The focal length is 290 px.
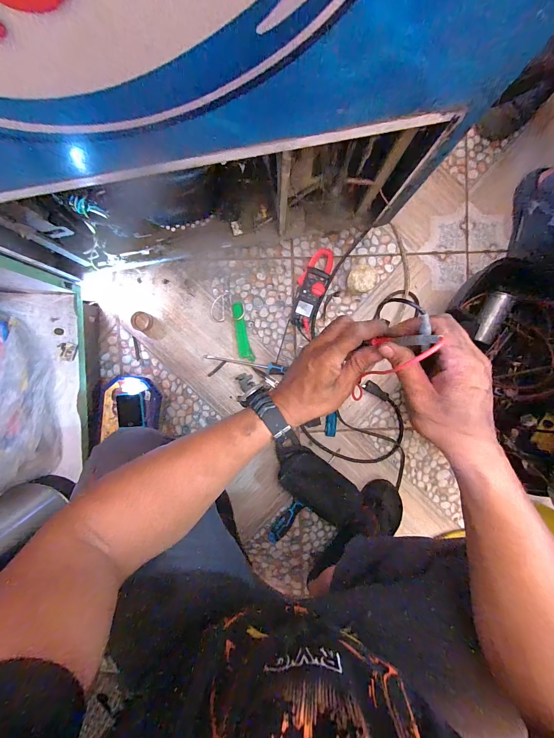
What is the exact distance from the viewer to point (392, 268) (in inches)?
25.85

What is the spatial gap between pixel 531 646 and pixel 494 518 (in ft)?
0.318

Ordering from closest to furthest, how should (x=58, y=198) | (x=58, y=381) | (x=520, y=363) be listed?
1. (x=58, y=198)
2. (x=58, y=381)
3. (x=520, y=363)

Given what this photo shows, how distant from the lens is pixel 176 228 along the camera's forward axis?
54.3 centimetres

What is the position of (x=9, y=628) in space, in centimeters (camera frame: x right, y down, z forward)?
(-17.0, 16.5, 18.2)

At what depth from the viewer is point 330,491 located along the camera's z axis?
665 millimetres

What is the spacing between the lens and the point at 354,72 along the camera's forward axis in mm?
254

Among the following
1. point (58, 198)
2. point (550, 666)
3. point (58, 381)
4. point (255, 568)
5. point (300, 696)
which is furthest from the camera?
point (255, 568)

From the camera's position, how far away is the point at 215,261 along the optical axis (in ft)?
2.096

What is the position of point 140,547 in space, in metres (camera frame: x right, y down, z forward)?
(-0.129, 0.168, 0.270)

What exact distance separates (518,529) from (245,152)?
0.427 metres

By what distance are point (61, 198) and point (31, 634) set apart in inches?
22.09

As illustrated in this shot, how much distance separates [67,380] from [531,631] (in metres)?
0.711

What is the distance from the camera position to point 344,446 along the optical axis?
0.670 metres

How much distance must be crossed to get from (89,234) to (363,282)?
529 mm

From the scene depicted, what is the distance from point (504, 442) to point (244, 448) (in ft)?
2.069

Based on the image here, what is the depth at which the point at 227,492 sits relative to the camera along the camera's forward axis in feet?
2.209

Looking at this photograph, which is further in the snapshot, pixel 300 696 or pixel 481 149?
pixel 481 149

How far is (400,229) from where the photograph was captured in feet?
2.134

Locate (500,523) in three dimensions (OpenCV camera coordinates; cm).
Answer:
(19.2, 13.2, 24.6)

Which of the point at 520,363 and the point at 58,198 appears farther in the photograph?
the point at 520,363

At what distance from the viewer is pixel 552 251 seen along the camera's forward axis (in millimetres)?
571

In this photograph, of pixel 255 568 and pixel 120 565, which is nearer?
pixel 120 565
